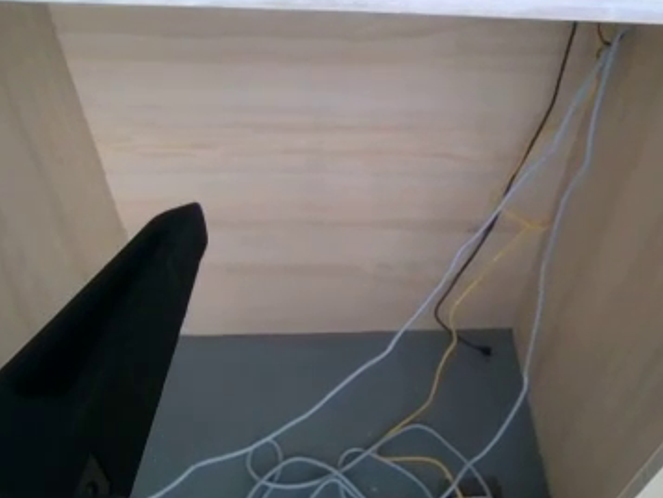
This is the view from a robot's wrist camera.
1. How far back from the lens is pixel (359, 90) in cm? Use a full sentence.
In camera coordinates, pixel (359, 90) has a depth of 87.9 centimetres.
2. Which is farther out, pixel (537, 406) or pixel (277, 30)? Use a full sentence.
For pixel (537, 406) versus pixel (277, 30), the deeper object is pixel (537, 406).
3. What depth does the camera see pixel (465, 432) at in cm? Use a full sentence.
Measured from the camera, pixel (465, 432) is 112.3 centimetres away.
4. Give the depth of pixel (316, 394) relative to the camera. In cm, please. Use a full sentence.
The z-distance from the camera to pixel (316, 394) is 118.3 centimetres.
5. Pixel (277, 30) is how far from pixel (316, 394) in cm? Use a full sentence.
The real-world distance between pixel (316, 394) and pixel (277, 30) is approximately 66.5 centimetres.
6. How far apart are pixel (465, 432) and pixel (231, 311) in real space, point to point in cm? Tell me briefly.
Straight-line distance, pixel (465, 432) to pixel (231, 311): 49.2 centimetres.
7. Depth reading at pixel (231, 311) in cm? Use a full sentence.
From where the picture was taken, pixel (231, 311) is about 121.8 centimetres away.
